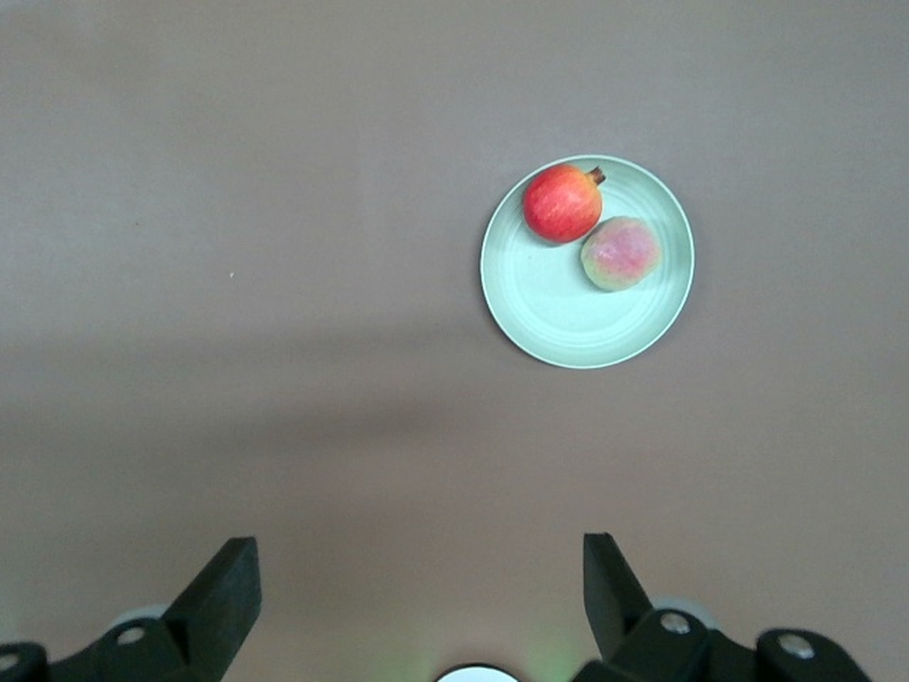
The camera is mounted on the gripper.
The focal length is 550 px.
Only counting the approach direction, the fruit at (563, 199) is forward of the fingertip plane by 0.386 meters.
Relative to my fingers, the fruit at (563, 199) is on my right.
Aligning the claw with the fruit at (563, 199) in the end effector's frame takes 0.116 meters to the right and 0.155 meters up.
